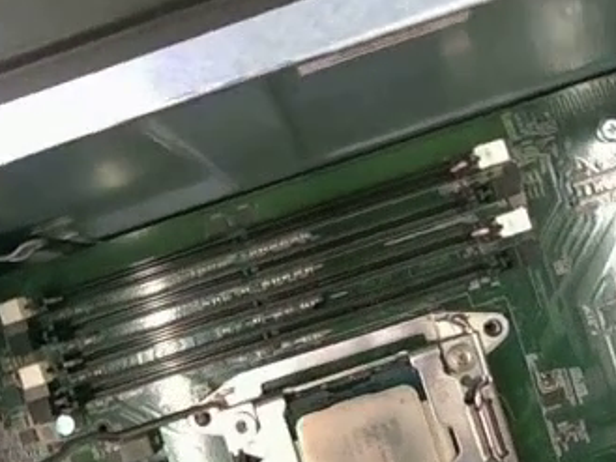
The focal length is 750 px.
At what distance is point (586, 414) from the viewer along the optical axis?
0.225 m

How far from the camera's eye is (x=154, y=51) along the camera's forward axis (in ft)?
0.275

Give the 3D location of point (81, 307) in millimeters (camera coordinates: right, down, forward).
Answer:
(-71, 24, 231)

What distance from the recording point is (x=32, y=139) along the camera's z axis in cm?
8.4

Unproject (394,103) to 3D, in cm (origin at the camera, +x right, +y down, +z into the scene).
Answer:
(2.1, -3.1, 18.2)

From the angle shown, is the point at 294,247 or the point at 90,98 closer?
the point at 90,98

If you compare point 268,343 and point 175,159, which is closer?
point 175,159

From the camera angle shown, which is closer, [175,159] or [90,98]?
[90,98]

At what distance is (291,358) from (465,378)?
0.174 feet

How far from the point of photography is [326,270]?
22.9 cm

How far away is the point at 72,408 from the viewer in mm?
226

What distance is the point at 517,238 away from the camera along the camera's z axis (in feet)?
0.731

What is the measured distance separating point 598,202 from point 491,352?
0.183ft

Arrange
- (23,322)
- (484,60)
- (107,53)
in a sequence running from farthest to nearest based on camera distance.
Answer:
1. (23,322)
2. (484,60)
3. (107,53)

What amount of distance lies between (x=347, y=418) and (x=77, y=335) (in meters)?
0.087

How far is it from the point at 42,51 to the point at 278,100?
62 millimetres

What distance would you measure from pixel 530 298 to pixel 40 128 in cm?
17.6

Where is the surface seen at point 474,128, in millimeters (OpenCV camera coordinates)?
(51, -31, 228)

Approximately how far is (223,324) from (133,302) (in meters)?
0.029

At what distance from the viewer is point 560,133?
229mm

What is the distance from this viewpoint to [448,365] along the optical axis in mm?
221

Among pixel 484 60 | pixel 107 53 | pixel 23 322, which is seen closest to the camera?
pixel 107 53

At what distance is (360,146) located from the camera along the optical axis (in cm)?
22.6
